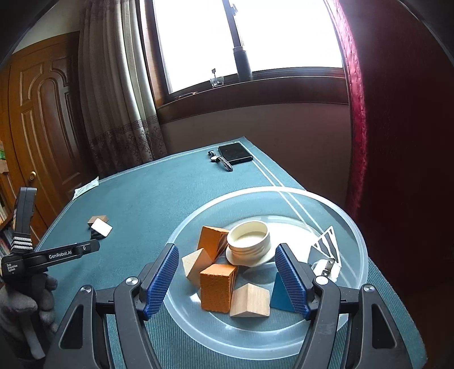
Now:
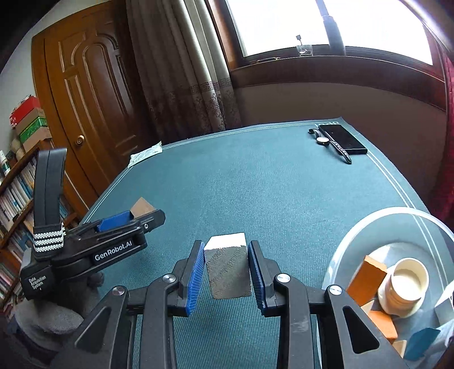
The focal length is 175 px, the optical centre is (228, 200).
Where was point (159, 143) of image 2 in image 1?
[97, 178]
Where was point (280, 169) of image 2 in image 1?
[174, 185]
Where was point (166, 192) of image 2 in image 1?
[98, 212]
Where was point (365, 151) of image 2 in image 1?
[250, 159]
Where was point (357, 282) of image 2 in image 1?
[201, 242]
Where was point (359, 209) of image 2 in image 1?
hidden
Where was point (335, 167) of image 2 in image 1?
[218, 175]
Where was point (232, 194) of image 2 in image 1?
[138, 207]
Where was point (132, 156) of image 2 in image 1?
[76, 190]
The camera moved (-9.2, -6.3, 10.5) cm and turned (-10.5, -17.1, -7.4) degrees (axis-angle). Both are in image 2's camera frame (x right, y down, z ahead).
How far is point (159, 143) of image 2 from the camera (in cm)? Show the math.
Match in image 1: (97, 178)
Lens distortion: too large to triangulate
Depth by eye ~ 63.2 cm
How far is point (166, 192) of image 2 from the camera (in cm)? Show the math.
Match in image 1: (98, 212)
Lens distortion: too large to triangulate
Depth by eye ~ 35.6 cm
